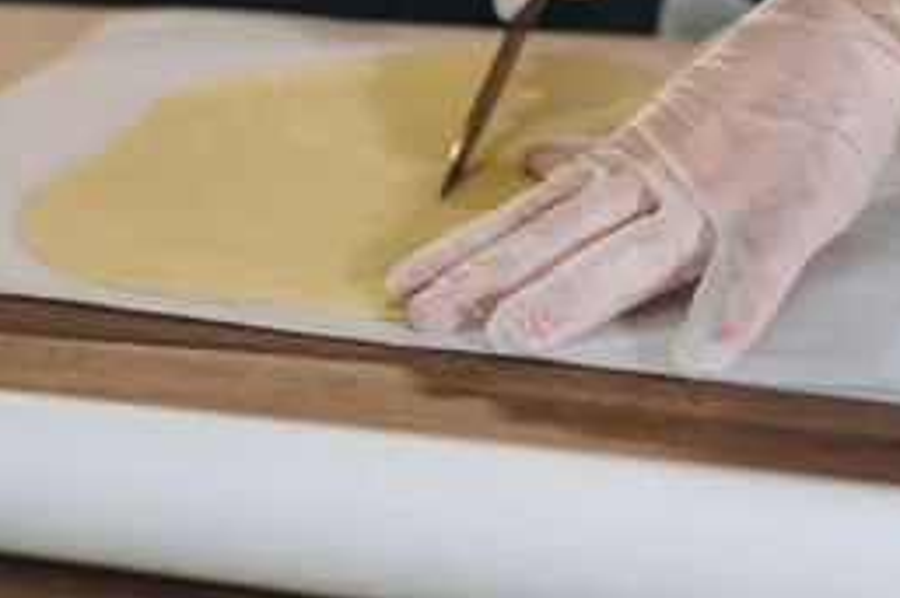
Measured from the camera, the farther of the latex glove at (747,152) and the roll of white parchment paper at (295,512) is the latex glove.
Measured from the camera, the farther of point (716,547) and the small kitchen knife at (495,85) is the small kitchen knife at (495,85).
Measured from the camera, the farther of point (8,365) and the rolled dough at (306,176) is the rolled dough at (306,176).
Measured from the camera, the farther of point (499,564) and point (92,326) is point (92,326).
